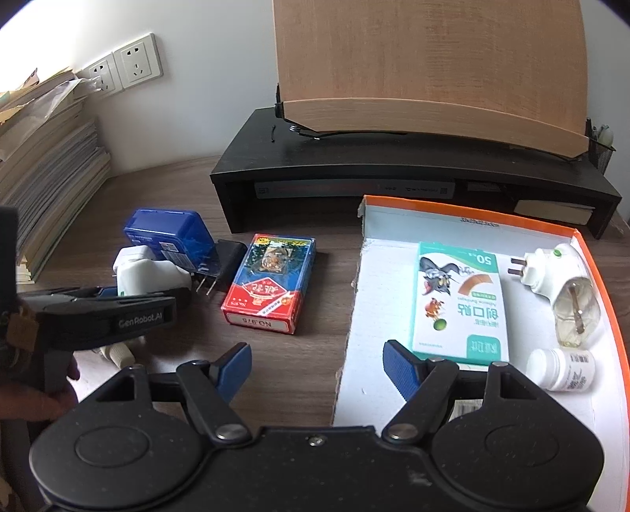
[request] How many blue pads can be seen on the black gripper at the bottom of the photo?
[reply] There are two blue pads.
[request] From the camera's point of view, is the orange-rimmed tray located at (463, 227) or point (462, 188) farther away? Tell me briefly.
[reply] Point (462, 188), I'd say.
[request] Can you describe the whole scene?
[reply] A brown wooden desk stands against a white wall with power outlets, with a stack of papers on the left and a black riser at the back holding a wood-coloured panel. A red and blue pack and some plug-in items sit on the desk, while a shallow white box on the right holds a teal and white box, a white bottle and a plug-in device with a clear container. Black gripper parts fill the foreground, and part of a hand shows at the left edge.
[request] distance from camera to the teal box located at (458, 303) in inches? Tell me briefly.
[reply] About 7.4 inches.
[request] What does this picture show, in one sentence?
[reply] A black gripper with blue pads reaches over a wooden desk holding small boxes, plug-in devices and a shallow white box with an orange rim.
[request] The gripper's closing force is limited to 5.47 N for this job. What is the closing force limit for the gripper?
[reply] The closing force limit is 5.47 N.
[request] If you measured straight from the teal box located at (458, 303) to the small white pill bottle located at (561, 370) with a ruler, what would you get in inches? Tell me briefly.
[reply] I get 3.8 inches.
